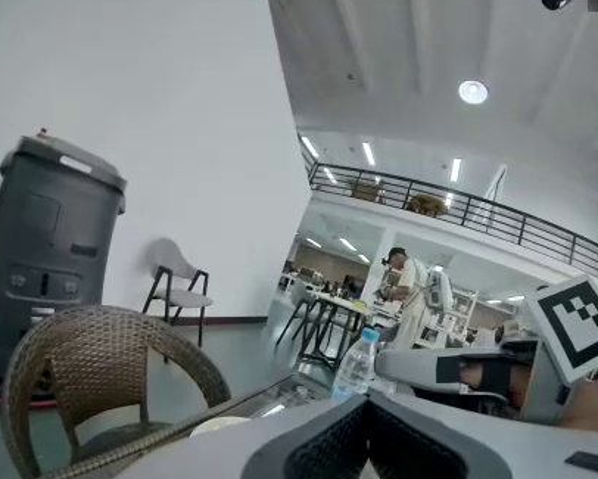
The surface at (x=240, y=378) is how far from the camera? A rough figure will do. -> Approx. 1.5 m
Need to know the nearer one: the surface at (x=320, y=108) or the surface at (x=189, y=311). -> The surface at (x=189, y=311)
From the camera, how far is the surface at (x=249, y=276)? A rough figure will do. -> Approx. 2.7 m
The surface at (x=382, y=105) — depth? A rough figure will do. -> Approx. 5.1 m
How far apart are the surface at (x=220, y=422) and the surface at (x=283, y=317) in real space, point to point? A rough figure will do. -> Approx. 3.6 m
